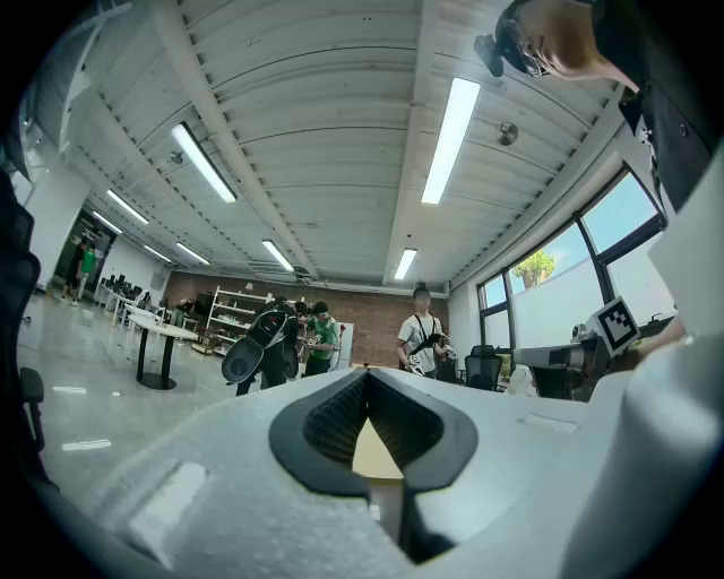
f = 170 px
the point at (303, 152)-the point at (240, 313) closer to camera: The point at (303, 152)
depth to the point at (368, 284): 4.57 meters
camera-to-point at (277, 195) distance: 2.15 meters
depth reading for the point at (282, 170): 1.77 meters
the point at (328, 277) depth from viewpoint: 4.72 meters
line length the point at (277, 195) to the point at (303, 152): 0.86 meters
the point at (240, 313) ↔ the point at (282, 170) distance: 3.94 meters
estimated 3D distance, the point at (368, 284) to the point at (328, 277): 1.13 meters
